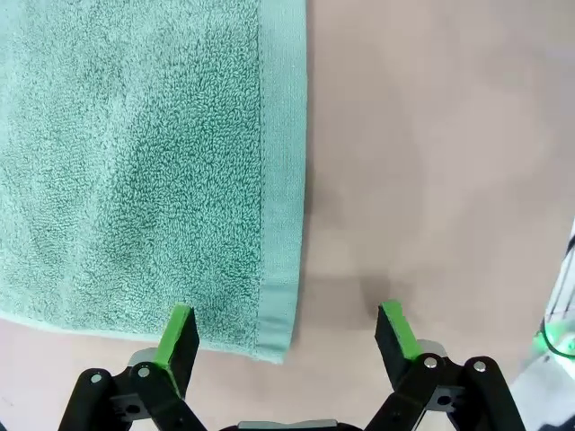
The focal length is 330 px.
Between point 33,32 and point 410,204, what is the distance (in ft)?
0.661

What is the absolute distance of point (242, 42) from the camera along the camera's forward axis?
11.0 centimetres

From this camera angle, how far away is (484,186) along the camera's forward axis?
0.124m

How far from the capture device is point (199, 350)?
16.4cm

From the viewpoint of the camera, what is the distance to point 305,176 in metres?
0.128

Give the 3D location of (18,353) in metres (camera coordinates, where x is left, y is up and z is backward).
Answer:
(0.227, -0.112, -0.191)

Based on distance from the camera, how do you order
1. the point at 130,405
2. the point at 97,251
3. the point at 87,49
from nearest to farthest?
the point at 130,405, the point at 87,49, the point at 97,251

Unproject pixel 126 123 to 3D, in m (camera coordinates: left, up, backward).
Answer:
(0.068, 0.042, -0.124)

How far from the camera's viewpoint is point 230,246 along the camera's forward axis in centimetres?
14.0

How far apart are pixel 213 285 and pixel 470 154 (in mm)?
128

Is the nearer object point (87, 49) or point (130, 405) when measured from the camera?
point (130, 405)

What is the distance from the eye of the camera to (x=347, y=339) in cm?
15.5

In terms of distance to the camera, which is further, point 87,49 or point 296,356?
point 296,356

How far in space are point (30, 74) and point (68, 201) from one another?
7.1 cm

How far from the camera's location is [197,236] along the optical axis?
0.458ft

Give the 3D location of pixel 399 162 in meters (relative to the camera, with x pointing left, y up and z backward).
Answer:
(-0.045, 0.023, -0.123)

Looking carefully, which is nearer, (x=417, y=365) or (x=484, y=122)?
(x=417, y=365)

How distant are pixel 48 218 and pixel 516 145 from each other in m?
0.232

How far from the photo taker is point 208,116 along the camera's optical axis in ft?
0.398

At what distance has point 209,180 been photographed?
0.130m

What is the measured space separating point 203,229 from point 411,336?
0.312 ft

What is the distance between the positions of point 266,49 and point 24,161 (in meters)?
0.137

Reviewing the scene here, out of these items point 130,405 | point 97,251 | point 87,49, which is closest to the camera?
point 130,405
